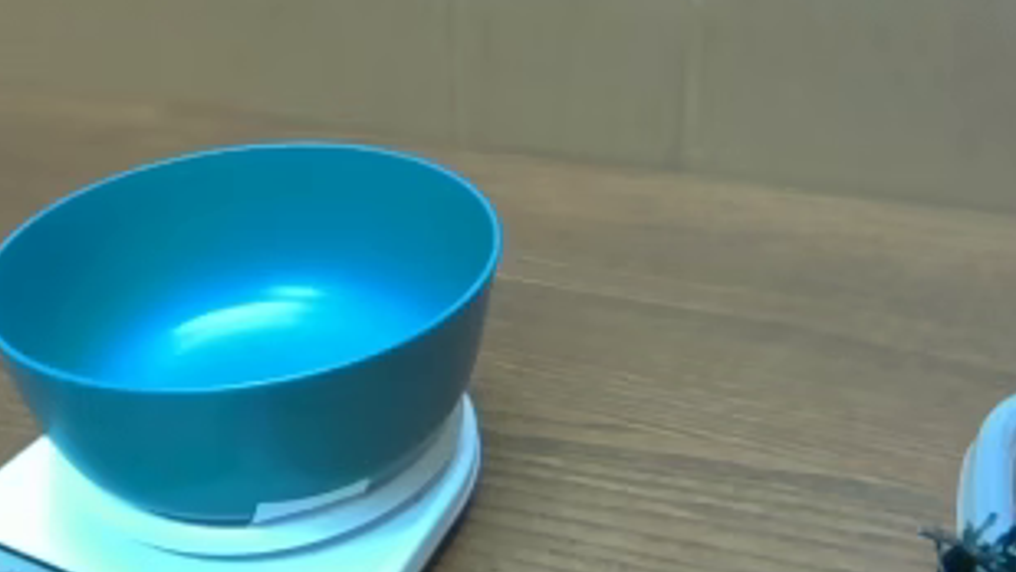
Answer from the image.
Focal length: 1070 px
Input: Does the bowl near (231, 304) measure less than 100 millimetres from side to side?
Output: no
